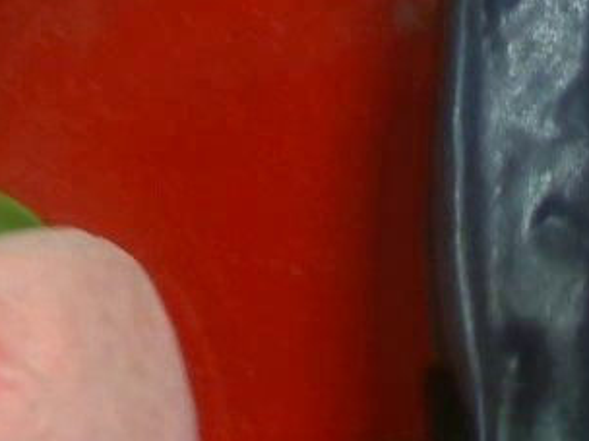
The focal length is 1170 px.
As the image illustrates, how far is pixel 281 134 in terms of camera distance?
25.4 centimetres

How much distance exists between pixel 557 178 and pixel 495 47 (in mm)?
22

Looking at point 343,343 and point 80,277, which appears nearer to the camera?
point 80,277

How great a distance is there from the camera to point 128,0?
0.848 ft

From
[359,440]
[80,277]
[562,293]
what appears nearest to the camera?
[562,293]

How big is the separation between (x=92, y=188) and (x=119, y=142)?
12 mm

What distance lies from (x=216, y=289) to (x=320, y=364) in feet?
0.090

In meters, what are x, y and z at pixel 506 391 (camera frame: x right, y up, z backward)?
(0.030, -0.024, -0.166)

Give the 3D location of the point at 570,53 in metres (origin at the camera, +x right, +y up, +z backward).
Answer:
(0.041, 0.025, -0.175)

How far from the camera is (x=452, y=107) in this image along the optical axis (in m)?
0.175

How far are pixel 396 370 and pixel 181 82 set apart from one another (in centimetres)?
7.8

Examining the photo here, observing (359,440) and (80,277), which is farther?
(359,440)

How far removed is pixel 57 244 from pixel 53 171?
0.052 m

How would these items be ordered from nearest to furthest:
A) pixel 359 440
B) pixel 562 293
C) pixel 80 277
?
pixel 562 293 < pixel 80 277 < pixel 359 440

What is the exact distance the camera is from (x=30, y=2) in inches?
10.05

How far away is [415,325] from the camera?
0.248m

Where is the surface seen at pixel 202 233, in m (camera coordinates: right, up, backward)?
(-0.020, -0.003, -0.252)

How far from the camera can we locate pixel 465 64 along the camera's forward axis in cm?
17.5

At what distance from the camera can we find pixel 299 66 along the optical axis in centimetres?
25.6

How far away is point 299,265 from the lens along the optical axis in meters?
0.250

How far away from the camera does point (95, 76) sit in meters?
0.257

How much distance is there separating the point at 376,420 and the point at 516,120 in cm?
9.3

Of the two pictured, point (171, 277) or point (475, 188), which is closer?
point (475, 188)
